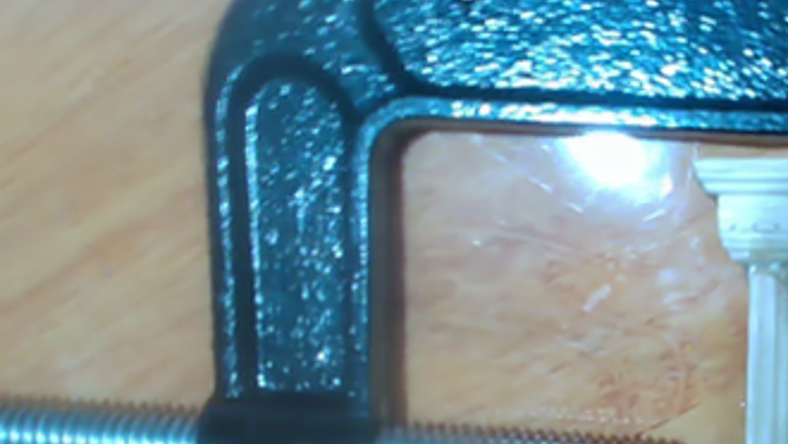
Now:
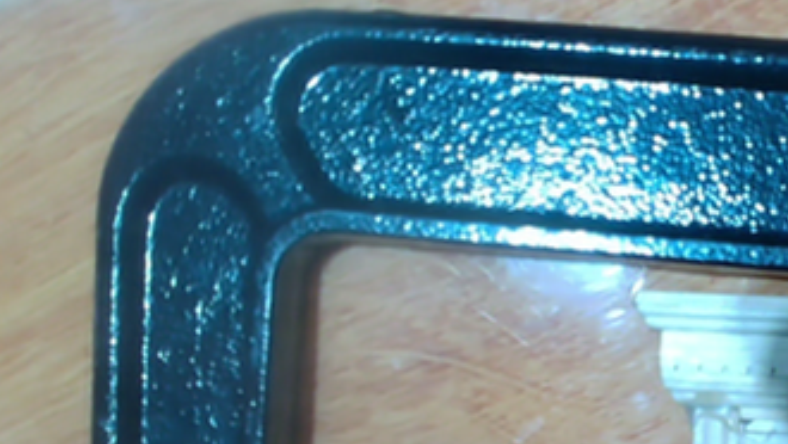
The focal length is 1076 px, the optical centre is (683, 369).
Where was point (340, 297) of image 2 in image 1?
[422, 180]
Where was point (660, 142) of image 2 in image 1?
[707, 21]
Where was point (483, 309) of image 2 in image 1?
[550, 186]
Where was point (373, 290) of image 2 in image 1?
[451, 172]
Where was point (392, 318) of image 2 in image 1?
[469, 198]
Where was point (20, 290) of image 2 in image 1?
[133, 185]
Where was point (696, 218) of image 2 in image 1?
[743, 92]
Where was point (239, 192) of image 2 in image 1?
[329, 85]
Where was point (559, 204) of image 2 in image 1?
[618, 84]
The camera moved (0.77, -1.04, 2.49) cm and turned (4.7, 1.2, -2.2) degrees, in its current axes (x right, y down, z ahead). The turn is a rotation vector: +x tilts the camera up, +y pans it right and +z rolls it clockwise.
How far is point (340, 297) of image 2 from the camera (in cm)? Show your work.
Match in image 1: (422, 180)
Lens distortion: small
With the camera's turn undone = (422, 180) rotated by (-4.7, -1.2, 2.2) degrees = (407, 259)
Parallax in x = 407 − 340 = 67 px
Pixels from centre = 407 − 683 = -276 px
Depth = (focal length × move right − pixels from centre × move ahead) ÷ parallax = (1076 × 0.77 − (-276) × 2.49) ÷ 67 = (828.52 − (-687.24)) ÷ 67 = 1515.76 ÷ 67 = 22.6 cm
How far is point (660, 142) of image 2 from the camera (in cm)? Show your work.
Match in image 1: (707, 21)
Lens distortion: small
With the camera's turn undone = (707, 21) rotated by (-4.7, -1.2, 2.2) degrees = (696, 117)
Parallax in x = 696 − 660 = 36 px
Pixels from centre = 696 − 683 = 13 px
Depth = (focal length × move right − pixels from centre × move ahead) ÷ parallax = (1076 × 0.77 − 13 × 2.49) ÷ 36 = (828.52 − 32.37) ÷ 36 = 796.15 ÷ 36 = 22.1 cm
